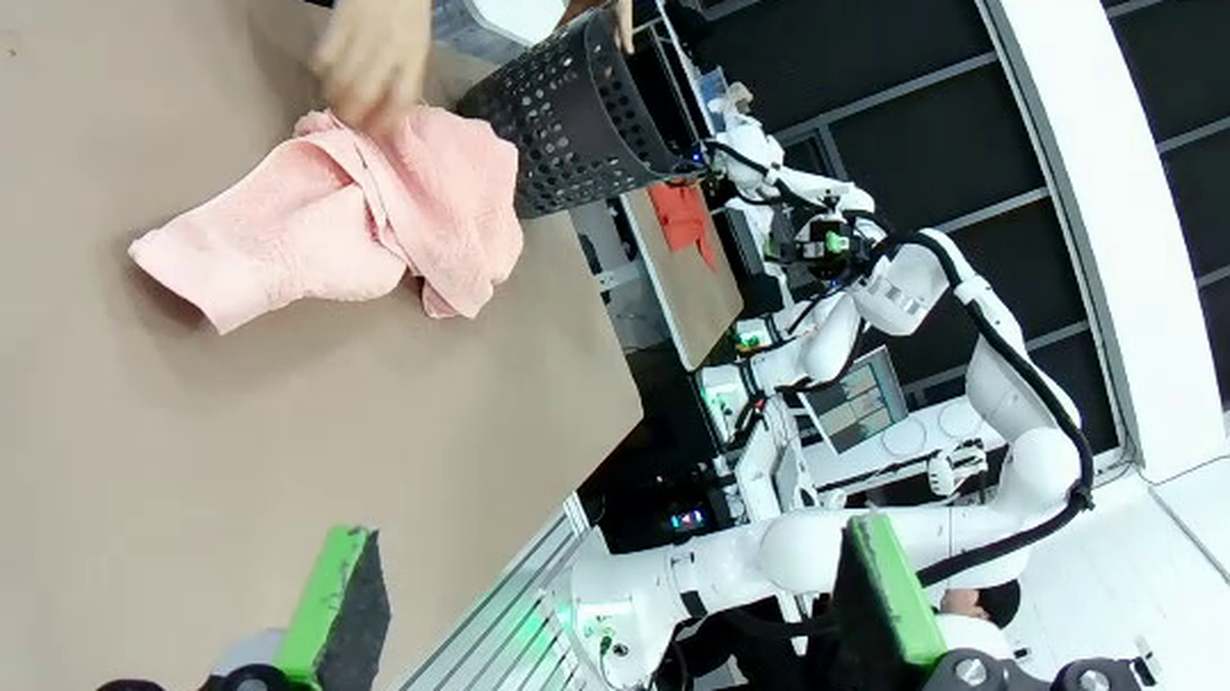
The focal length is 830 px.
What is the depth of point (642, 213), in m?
2.158
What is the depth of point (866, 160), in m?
4.724
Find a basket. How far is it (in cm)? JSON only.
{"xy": [564, 103], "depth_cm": 94.2}
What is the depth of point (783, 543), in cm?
103.5
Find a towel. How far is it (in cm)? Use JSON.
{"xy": [341, 213], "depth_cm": 64.3}
